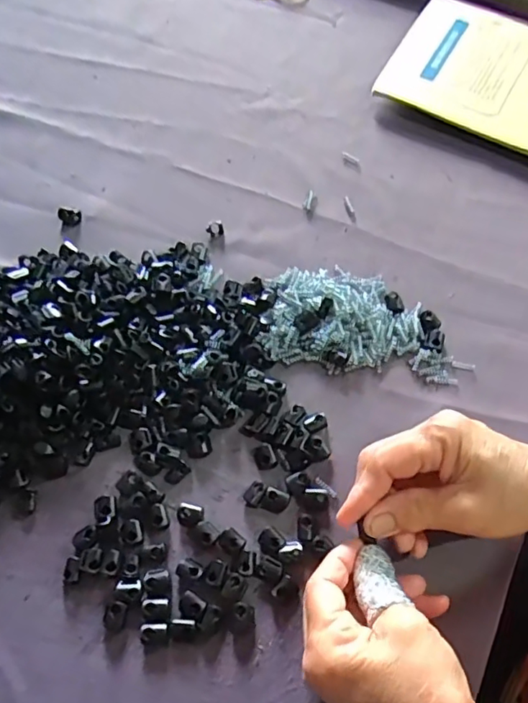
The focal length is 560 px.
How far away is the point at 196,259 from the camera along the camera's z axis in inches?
16.48

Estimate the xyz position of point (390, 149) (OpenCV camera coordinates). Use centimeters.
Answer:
(10.5, -16.0, 46.9)

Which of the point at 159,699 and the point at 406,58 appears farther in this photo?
the point at 406,58

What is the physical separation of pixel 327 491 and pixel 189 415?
99 millimetres

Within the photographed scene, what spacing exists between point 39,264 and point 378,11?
37.9cm

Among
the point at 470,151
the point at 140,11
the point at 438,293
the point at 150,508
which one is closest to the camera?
the point at 150,508

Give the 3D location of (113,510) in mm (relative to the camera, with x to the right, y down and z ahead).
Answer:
(-89, 96, 332)

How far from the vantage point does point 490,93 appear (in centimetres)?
47.3

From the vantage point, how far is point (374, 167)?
0.459 m

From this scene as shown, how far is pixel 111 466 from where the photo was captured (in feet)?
1.154

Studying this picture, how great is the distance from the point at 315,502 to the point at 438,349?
0.133 meters

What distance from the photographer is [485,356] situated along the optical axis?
370 mm

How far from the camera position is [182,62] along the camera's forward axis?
529 millimetres

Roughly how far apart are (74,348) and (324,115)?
0.932ft

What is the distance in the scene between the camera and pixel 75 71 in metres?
0.533

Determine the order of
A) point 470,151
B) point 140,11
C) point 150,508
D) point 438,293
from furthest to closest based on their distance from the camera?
point 140,11 → point 470,151 → point 438,293 → point 150,508

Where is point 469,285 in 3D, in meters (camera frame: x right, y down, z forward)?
(0.149, -0.046, 0.398)

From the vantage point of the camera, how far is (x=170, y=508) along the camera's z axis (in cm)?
33.3

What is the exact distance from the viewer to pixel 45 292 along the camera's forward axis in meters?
0.387

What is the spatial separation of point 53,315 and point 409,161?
294mm

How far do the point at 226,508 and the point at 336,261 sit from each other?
19.7cm

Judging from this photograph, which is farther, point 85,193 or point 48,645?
point 85,193

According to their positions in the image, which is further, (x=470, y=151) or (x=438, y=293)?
(x=470, y=151)
